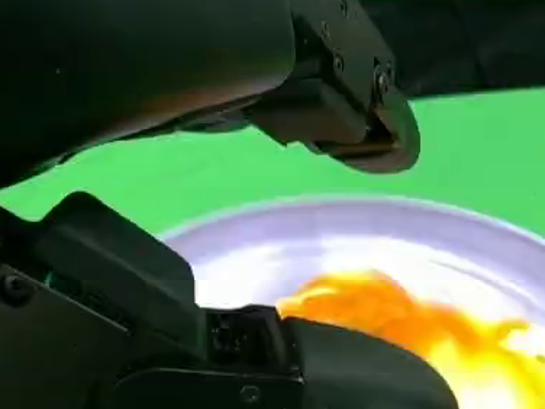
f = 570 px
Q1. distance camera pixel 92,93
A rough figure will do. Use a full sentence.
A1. The camera sees pixel 92,93 at a depth of 7cm.

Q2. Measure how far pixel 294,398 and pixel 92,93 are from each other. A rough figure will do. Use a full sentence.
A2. A straight line from pixel 294,398 to pixel 92,93 would be 5cm long.

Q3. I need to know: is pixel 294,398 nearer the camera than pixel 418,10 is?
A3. Yes.

